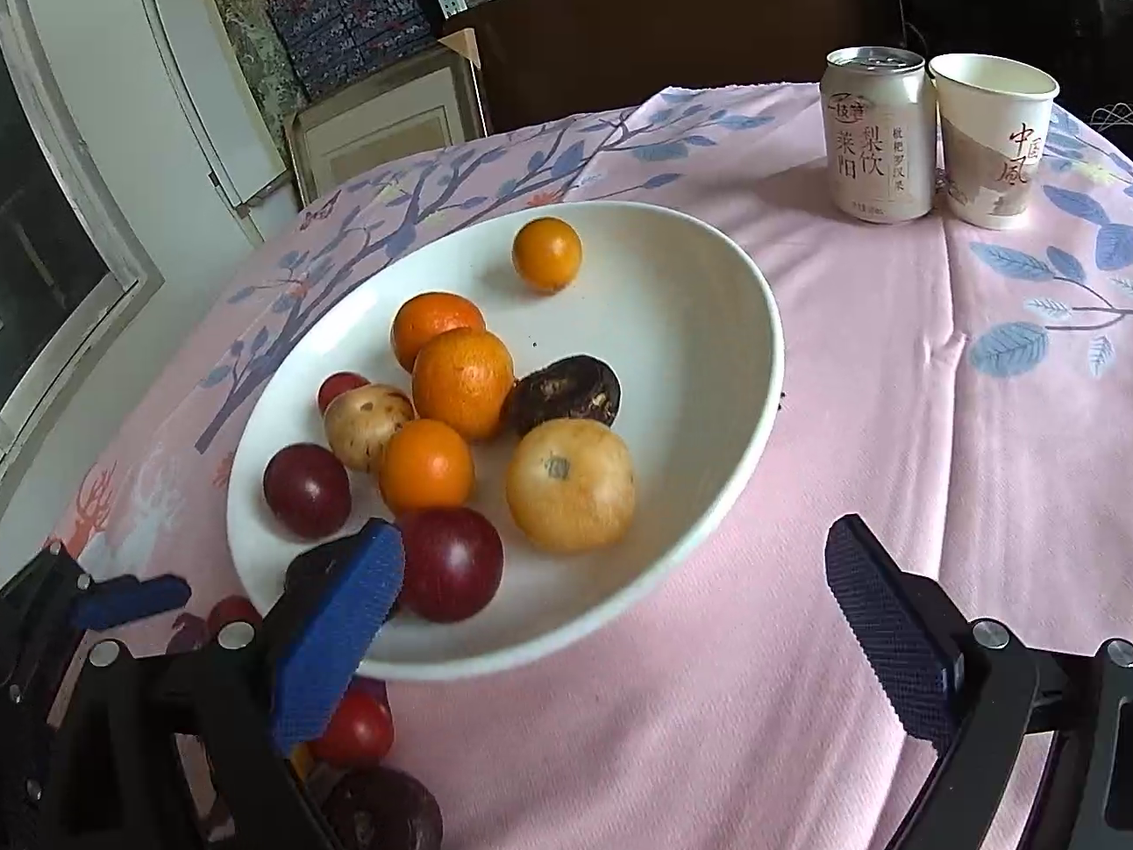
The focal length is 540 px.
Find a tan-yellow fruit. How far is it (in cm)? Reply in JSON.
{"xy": [571, 488], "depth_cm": 15.3}
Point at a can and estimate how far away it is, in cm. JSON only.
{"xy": [878, 92], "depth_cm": 21.5}
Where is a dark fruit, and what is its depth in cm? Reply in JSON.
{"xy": [303, 480], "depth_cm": 18.5}
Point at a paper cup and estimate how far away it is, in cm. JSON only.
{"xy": [995, 103], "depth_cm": 18.4}
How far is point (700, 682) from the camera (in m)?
0.138
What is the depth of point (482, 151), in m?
0.501
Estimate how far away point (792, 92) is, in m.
0.418
